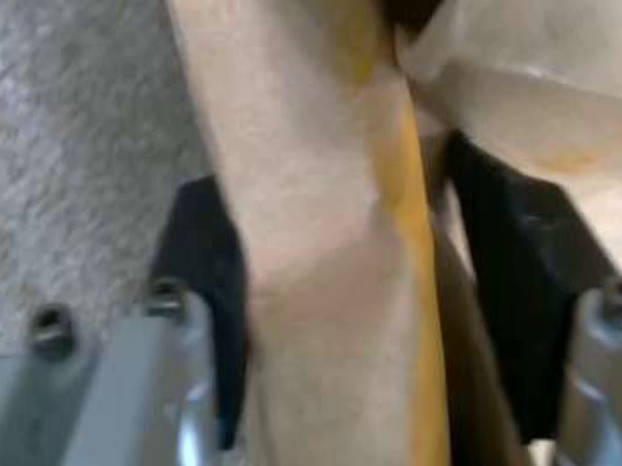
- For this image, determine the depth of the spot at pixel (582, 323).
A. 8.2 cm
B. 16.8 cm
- A
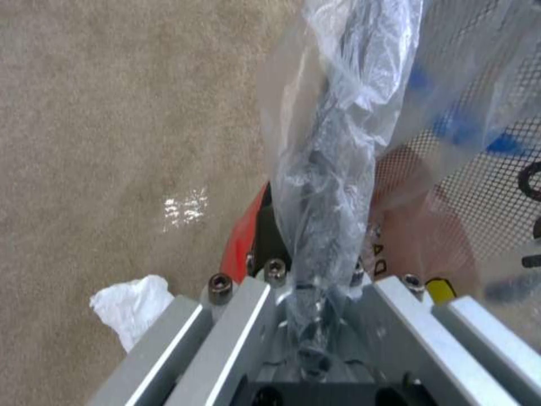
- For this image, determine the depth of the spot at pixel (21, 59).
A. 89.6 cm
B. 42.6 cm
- B
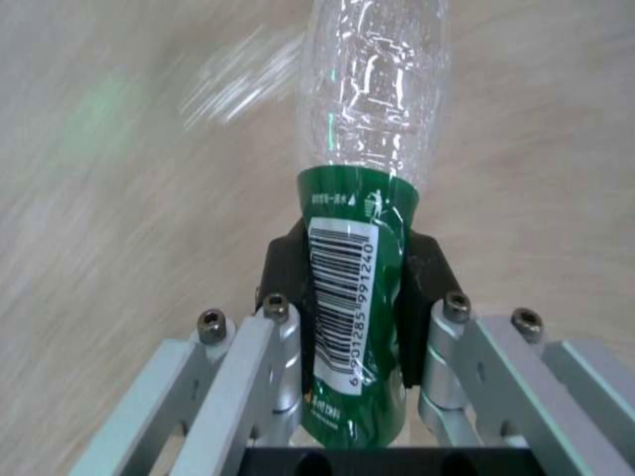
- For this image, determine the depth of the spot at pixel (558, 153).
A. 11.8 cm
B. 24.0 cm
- B
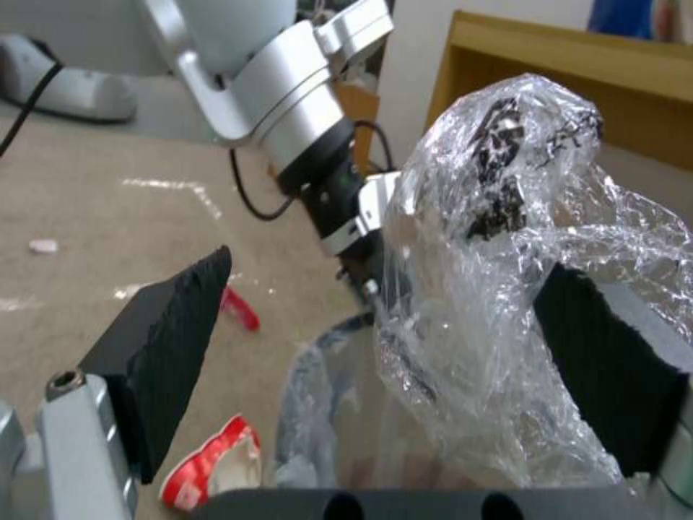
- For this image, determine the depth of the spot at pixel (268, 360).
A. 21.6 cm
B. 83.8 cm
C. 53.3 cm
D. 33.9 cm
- B
